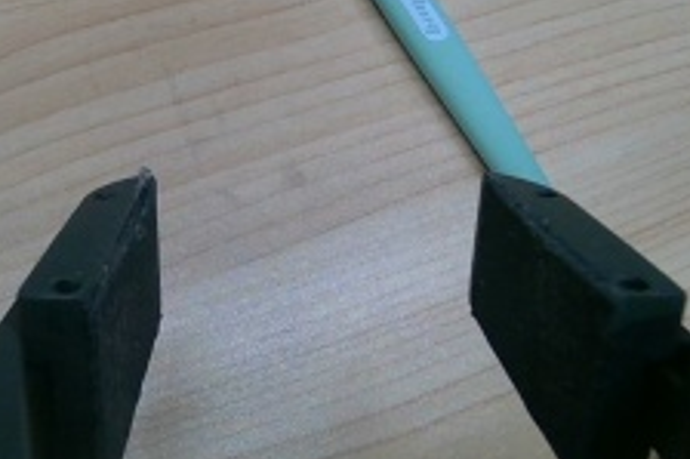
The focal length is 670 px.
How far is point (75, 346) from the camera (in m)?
0.069
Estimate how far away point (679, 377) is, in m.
0.068
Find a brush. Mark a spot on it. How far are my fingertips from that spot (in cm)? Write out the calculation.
Where the fingertips would meet: at (310, 200), depth ≈ 11.2 cm
Brush: at (442, 50), depth ≈ 17.2 cm
Forward = object depth - fingertip depth = 17.2 - 11.2 = 6.0 cm
Right of the fingertips ≈ 3.9 cm
Down from the fingertips ≈ -3.7 cm
Straight-line distance = √(forward² + right² + down²) = √(6.0² + 3.9² + (-3.7)²) = 8.1 cm
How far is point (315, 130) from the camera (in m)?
0.169
